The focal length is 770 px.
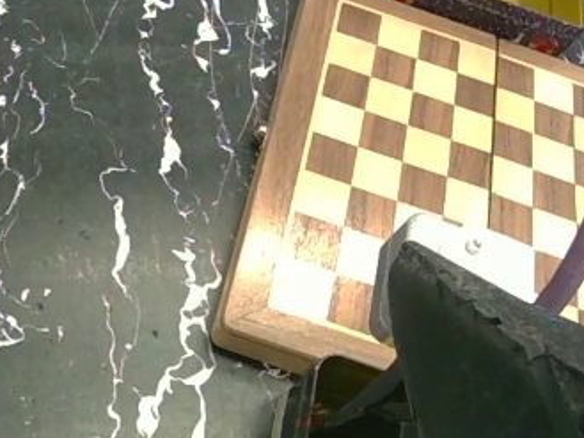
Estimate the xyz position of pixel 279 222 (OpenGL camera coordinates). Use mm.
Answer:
(-8, -2, -446)

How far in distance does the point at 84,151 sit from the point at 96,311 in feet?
0.338

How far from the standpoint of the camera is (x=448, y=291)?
0.123m

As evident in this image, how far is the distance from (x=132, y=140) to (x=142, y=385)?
153 mm

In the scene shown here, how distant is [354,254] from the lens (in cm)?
45.1

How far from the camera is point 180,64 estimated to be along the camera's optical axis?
511mm

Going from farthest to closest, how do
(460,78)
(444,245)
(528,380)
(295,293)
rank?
(460,78) > (295,293) > (444,245) > (528,380)

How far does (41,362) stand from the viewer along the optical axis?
389 millimetres

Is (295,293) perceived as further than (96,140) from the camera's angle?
No

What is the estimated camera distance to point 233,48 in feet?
1.742

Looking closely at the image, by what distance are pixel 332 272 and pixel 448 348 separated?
0.318m

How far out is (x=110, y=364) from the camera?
15.77 inches

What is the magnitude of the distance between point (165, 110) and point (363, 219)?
0.142 meters

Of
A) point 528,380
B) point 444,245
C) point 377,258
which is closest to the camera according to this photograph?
point 528,380

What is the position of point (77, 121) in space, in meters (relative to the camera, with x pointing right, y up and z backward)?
(-0.134, 0.061, -0.463)

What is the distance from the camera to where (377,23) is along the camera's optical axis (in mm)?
550

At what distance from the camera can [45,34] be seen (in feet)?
1.601

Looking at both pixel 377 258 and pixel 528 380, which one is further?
pixel 377 258

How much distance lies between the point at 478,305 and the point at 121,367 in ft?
1.040

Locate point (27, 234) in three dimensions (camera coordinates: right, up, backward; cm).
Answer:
(-14.9, -0.9, -41.8)

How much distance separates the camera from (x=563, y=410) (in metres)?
0.089

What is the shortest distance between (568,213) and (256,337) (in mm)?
231

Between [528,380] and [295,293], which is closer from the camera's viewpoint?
[528,380]
